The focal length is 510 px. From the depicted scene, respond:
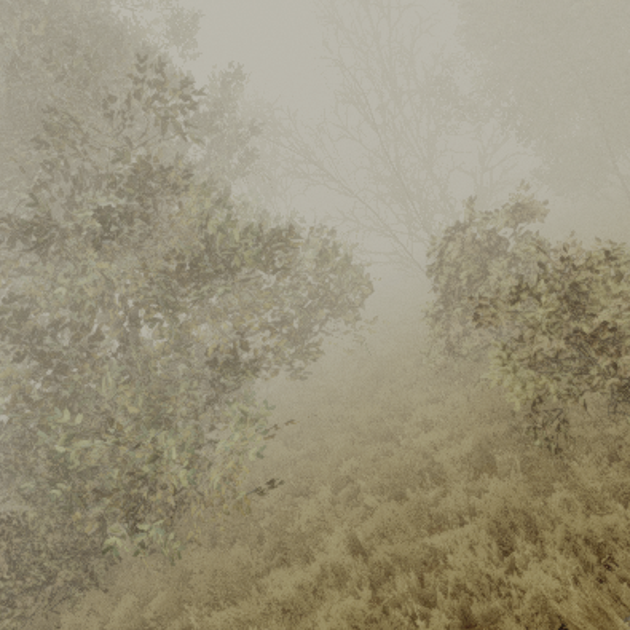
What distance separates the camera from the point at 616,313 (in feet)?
17.9

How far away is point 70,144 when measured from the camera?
7.31 m

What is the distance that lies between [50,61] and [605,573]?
946cm

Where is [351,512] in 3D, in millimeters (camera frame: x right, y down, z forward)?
(545, 2963, 7315)

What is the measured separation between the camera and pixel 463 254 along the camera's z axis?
31.7 feet

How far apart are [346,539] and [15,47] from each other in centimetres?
899

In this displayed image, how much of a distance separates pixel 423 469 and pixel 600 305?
3.42 meters

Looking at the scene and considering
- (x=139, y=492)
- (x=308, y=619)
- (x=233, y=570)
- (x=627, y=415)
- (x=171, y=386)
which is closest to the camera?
(x=308, y=619)

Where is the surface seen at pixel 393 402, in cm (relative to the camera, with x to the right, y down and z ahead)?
(160, 184, 1033)

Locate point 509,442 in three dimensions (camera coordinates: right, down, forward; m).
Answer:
(2.69, 1.79, 6.94)

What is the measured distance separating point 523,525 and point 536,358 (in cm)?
187

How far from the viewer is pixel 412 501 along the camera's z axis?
655 centimetres

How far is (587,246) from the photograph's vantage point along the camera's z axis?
15.5 m

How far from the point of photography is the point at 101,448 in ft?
24.2

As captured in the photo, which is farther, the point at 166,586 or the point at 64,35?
the point at 64,35

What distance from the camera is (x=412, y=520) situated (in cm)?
640

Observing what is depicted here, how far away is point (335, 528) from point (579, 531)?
301 cm

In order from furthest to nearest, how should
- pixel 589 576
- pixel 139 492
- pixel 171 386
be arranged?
1. pixel 171 386
2. pixel 139 492
3. pixel 589 576

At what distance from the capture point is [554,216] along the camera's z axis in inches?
999

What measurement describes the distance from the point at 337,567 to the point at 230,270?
4.29 meters

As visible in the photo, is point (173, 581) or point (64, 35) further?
point (64, 35)

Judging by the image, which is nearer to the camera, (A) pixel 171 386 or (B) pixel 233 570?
(B) pixel 233 570

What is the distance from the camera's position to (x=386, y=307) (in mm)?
23086
